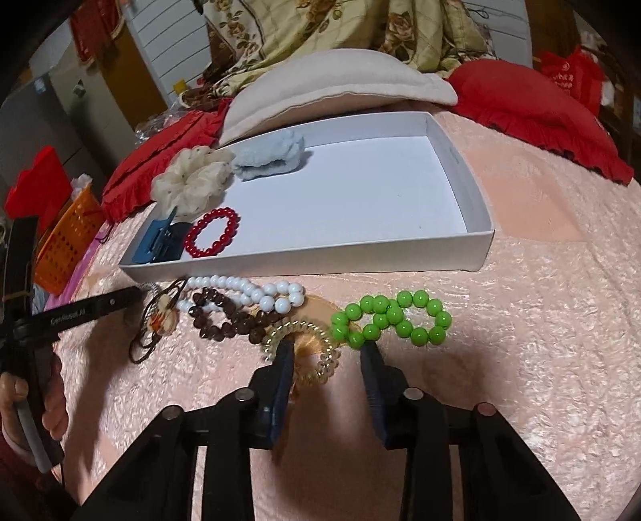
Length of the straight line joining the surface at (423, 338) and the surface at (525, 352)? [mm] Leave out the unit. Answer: 64
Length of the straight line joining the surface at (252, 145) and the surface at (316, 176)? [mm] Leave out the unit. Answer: 93
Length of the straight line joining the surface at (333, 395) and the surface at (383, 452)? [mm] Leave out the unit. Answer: 41
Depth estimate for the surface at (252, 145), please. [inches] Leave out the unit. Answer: 9.7
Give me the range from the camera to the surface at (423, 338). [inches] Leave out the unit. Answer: 4.7
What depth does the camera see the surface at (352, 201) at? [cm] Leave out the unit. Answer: 19.8
